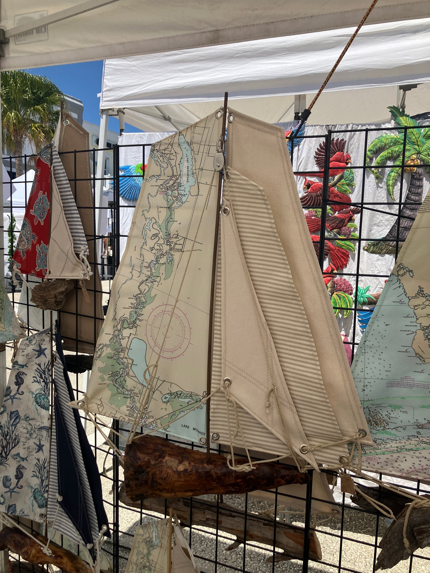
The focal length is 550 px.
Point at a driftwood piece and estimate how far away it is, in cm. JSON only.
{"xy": [233, 524], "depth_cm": 154.6}
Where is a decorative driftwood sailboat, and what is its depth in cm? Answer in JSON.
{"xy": [222, 315], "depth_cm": 127.7}
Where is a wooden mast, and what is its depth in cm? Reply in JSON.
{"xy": [211, 283], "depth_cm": 130.1}
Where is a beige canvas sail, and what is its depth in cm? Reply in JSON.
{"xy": [301, 267], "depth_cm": 122.7}
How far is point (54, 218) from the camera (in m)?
1.59
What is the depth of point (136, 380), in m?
1.38
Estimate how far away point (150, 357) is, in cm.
136.9
